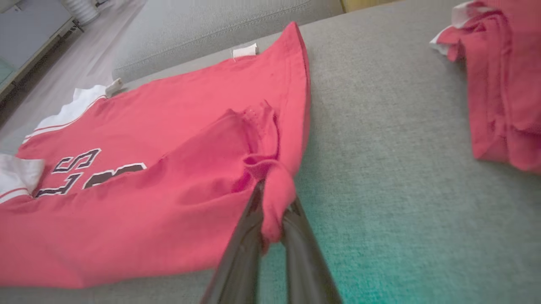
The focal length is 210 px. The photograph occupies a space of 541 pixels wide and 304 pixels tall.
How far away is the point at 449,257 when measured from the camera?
3.86 inches

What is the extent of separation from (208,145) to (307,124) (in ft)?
0.228

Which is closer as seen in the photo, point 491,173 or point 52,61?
point 491,173

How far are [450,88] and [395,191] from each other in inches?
3.67

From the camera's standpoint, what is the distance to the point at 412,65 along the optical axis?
16.3 cm

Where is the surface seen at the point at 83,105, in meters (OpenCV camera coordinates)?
(-0.269, -0.091, 0.288)

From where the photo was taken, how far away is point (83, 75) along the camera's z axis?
147.0 cm

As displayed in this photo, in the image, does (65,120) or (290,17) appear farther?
(290,17)

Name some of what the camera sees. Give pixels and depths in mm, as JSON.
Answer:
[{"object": "garment", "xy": [148, 202], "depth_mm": 145}]

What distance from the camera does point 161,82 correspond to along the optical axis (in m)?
0.253

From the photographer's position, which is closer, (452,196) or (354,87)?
(452,196)

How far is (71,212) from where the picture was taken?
6.50 inches

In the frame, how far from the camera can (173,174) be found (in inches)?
5.91

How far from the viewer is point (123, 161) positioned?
18.9 cm

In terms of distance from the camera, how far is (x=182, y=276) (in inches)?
4.99

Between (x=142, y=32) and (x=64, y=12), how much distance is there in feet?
9.018

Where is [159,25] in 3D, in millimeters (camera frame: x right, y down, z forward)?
(-250, -321, 457)

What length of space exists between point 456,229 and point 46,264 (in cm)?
26.5
